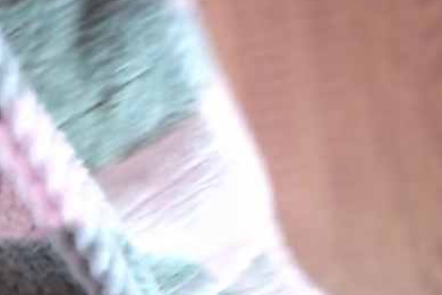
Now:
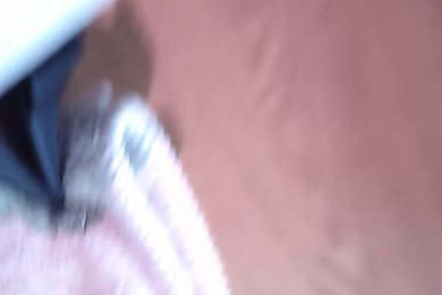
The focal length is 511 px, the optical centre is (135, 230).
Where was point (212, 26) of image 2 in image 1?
out of view
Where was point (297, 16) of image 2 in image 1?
out of view
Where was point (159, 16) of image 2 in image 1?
out of view
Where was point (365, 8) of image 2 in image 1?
out of view
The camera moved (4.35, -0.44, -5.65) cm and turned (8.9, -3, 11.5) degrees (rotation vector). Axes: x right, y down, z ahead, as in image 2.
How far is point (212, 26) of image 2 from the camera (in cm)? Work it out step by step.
In image 1: out of view, so can't triangulate
Depth ≈ 28.6 cm
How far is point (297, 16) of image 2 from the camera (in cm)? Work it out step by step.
In image 1: out of view, so can't triangulate
Depth ≈ 29.8 cm
